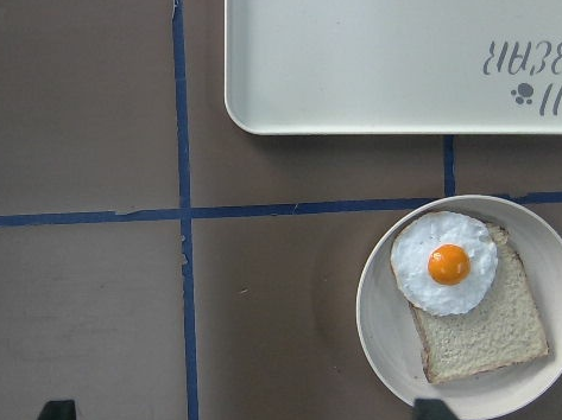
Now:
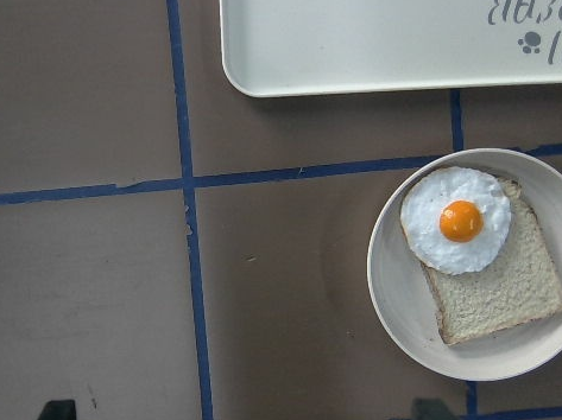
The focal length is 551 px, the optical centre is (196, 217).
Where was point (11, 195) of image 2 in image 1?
[11, 217]
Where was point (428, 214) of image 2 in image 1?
[417, 256]
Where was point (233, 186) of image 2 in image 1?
[229, 219]
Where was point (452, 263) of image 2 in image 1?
[438, 305]
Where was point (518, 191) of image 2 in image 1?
[505, 237]
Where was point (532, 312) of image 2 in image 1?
[515, 356]
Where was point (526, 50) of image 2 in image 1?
[519, 100]
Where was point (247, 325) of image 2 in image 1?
[237, 355]
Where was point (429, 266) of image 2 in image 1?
[416, 306]
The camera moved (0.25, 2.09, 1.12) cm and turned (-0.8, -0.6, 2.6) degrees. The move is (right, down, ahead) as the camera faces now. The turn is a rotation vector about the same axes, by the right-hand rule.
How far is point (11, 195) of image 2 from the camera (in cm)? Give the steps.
In image 1: (11, 217)
Lens distortion: small
Corrected for the turn = (11, 217) rotated by (0.8, 0.6, -2.6) degrees = (17, 218)
Shift in y = 218 − 195 = 23 px
Pixels from centre = 218 − 217 = 1 px
Depth = (focal length × move down − pixels from centre × move ahead) / shift = (551 × 2.09 − 1 × 1.12) / 23 = (1151.59 − 1.12) / 23 = 1150.47 / 23 = 50.0 cm
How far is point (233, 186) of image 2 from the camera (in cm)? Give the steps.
In image 1: (229, 219)
Lens distortion: small
Corrected for the turn = (229, 219) rotated by (0.8, 0.6, -2.6) degrees = (235, 210)
Shift in y = 210 − 186 = 24 px
Pixels from centre = 210 − 217 = -7 px
Depth = (focal length × move down − pixels from centre × move ahead) / shift = (551 × 2.09 − (-7) × 1.12) / 24 = (1151.59 − (-7.84)) / 24 = 1159.43 / 24 = 48.3 cm
